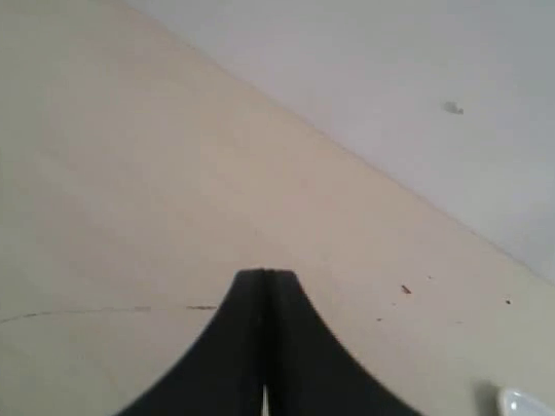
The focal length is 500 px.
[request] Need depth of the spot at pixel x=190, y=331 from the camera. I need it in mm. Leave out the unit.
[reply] 337
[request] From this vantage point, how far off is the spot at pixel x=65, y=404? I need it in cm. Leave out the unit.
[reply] 26.7
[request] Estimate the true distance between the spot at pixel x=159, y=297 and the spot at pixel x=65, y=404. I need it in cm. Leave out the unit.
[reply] 9.1
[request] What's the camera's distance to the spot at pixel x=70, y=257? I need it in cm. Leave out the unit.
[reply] 32.5
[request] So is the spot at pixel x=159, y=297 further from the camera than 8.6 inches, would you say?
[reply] yes
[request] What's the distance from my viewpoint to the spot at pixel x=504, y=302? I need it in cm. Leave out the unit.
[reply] 59.4
